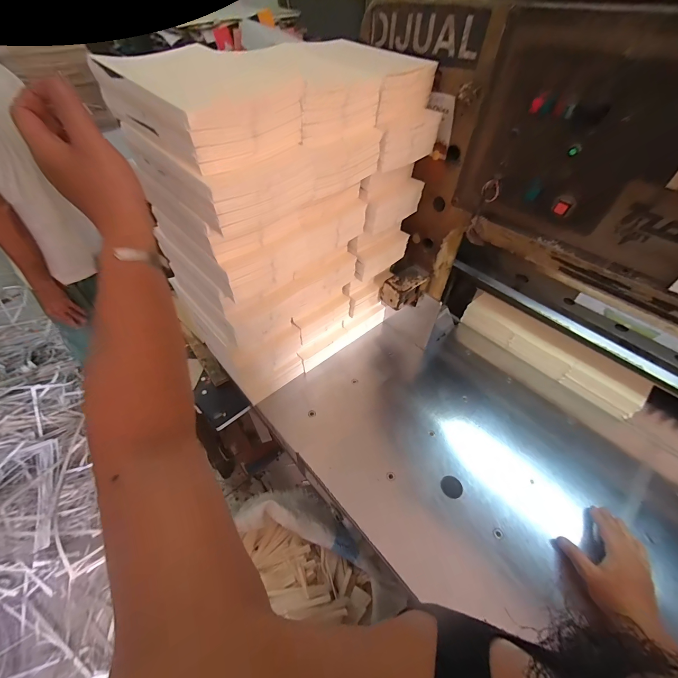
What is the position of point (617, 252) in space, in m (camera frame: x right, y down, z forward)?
(0.378, -0.118, 0.414)

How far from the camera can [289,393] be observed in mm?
738

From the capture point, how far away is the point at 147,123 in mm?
343

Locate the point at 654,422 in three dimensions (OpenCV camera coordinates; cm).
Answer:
(80.0, 21.1, 77.2)

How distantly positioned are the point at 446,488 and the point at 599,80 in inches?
25.26

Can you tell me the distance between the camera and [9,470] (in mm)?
1144

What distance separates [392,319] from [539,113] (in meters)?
0.52

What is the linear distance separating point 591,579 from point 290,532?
57.8cm

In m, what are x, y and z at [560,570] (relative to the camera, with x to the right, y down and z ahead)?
(0.360, 0.376, 0.495)

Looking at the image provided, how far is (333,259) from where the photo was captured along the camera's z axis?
590 mm

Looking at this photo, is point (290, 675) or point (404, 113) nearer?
point (290, 675)

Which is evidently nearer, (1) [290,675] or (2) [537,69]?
(1) [290,675]

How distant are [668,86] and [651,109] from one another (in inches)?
0.80

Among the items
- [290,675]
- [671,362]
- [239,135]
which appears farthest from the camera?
[671,362]

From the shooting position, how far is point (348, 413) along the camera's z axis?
0.72m

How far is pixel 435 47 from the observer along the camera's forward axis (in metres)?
0.50

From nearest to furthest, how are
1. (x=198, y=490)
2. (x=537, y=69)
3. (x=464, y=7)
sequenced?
(x=198, y=490) < (x=537, y=69) < (x=464, y=7)

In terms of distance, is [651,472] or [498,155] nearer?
[498,155]

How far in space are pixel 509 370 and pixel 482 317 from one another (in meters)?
0.17

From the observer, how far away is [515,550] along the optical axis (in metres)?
0.52

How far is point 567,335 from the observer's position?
70.0 cm

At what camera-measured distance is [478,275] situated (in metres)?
0.77

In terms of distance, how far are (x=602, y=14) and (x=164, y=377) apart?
60.7 centimetres
